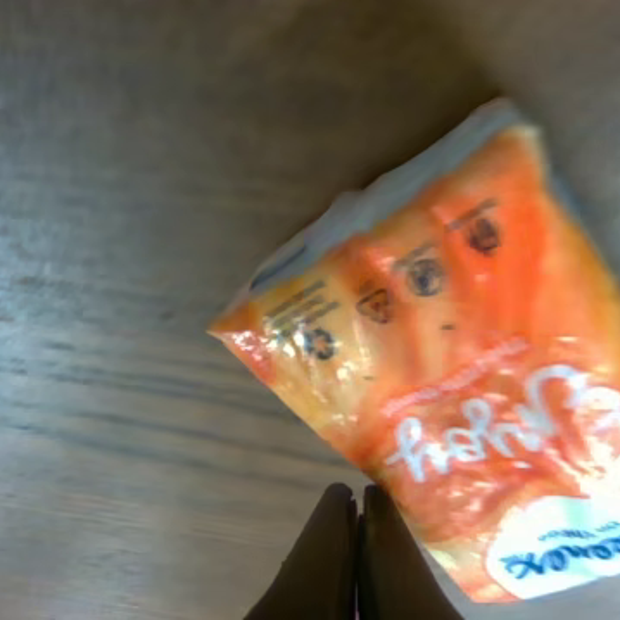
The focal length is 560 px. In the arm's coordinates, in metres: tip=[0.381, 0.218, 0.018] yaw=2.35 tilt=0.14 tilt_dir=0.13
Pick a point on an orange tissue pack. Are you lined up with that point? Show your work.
Orange tissue pack: at (499, 360)
Where the gripper would land: (365, 403)
Gap right in the picture ≈ 0.022 m
Gap up in the picture ≈ 0.028 m
Picture right, in the arm's axes = (cos(yaw), sin(yaw)) = (cos(2.35), sin(2.35)) = (-0.703, 0.711)
Picture up, in the arm's axes = (-sin(yaw), cos(yaw)) = (-0.711, -0.703)
Move = gap right × picture right + gap up × picture up = 0.022 × (-0.703, 0.711) + 0.028 × (-0.711, -0.703) = (-0.035, -0.004) m
Goal = tip + move = (0.381, 0.218) + (-0.035, -0.004) = (0.346, 0.214) m
Length of the move = √((-0.035)² + (-0.004)²) = 0.035 m
Lined up (within 0.02 m)? 0.035 ≥ 0.02, so no
